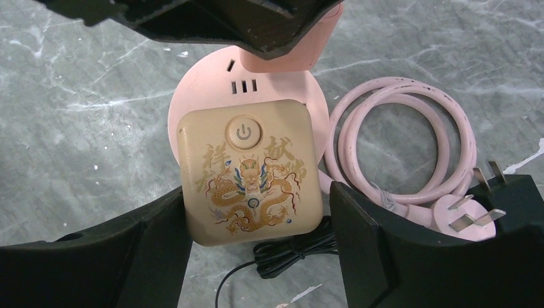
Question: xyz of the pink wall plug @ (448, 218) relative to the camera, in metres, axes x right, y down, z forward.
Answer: (0.114, 0.043, 0.183)

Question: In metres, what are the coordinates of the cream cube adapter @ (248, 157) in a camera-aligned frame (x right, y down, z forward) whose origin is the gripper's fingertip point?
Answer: (-0.006, -0.017, -0.038)

